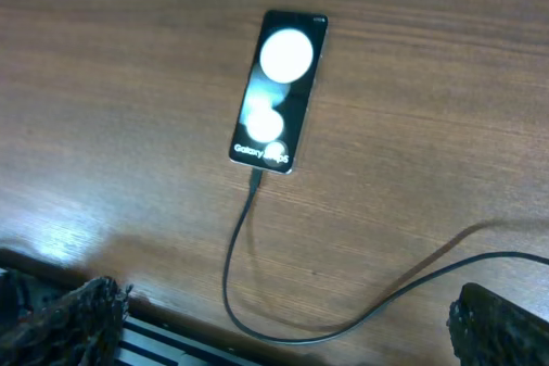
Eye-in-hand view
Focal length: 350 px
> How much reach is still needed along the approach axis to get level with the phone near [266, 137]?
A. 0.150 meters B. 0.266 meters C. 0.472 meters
B. 0.266 meters
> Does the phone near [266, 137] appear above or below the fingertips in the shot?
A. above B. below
A. above
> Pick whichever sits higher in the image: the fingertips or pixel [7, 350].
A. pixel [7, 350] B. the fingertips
B. the fingertips
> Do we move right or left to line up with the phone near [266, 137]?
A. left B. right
A. left
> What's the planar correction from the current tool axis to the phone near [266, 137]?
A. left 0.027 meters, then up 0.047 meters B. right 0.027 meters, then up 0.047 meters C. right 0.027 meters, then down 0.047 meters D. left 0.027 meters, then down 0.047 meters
D. left 0.027 meters, then down 0.047 meters
